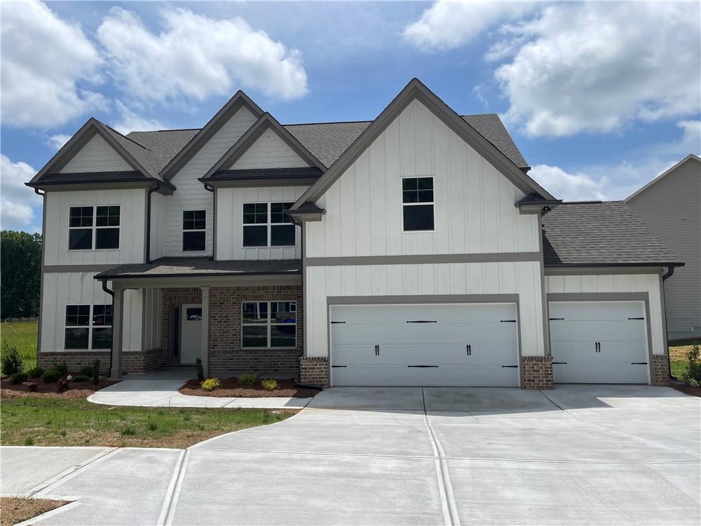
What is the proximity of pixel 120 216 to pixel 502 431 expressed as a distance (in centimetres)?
1417

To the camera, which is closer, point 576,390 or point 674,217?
point 576,390

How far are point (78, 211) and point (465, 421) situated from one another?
14.7m

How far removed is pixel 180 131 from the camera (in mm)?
21797

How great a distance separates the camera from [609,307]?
13969 mm

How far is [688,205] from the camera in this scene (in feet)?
86.9

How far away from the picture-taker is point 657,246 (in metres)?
14.2

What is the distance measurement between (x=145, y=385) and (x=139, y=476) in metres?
8.95

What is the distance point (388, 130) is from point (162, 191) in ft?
28.1

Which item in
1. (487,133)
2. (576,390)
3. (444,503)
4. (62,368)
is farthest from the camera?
(487,133)

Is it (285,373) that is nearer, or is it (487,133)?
(285,373)

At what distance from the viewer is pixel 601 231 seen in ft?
50.5

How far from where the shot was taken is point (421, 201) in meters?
14.0

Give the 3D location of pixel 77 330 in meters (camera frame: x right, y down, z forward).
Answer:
(-9.15, 2.26, 17.06)

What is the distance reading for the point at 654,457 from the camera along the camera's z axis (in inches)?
288

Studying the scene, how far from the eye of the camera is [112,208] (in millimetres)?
17438

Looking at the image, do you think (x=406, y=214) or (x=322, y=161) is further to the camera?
(x=322, y=161)

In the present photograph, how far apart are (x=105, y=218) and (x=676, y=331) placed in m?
26.9

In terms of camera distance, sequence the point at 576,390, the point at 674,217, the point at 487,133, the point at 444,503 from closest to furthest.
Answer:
the point at 444,503, the point at 576,390, the point at 487,133, the point at 674,217

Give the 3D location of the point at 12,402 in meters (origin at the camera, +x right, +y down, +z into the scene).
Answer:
(-8.31, 3.43, 12.52)

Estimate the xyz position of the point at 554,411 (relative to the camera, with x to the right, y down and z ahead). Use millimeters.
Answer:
(4398, 3190, 10945)

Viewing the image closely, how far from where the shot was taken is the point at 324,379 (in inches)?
545

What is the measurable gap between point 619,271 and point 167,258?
14.2 m
